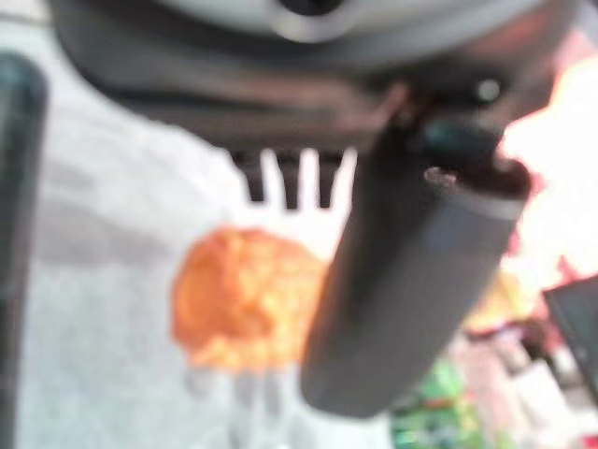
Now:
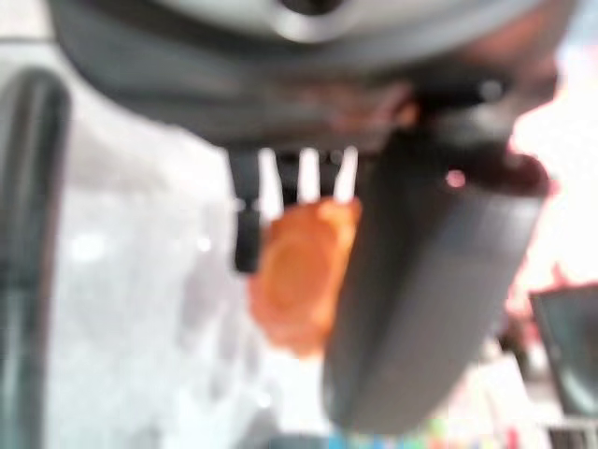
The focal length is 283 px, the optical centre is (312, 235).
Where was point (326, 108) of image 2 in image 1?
on the gripper
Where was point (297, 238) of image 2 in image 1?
hidden
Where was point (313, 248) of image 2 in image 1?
hidden
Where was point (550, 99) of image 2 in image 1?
on the gripper
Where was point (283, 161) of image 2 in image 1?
on the gripper
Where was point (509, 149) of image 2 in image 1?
on the gripper
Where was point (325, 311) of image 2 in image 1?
hidden
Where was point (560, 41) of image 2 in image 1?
on the gripper
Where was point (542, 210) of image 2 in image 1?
on the gripper
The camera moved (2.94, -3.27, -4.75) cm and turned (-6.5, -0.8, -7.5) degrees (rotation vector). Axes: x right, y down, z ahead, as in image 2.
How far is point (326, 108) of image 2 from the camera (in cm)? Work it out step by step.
Same point in image 1: it moves with the camera, so can't triangulate
Depth ≈ 5.2 cm
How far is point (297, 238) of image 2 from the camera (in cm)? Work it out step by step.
Same point in image 1: hidden, so can't triangulate
Depth ≈ 14.8 cm
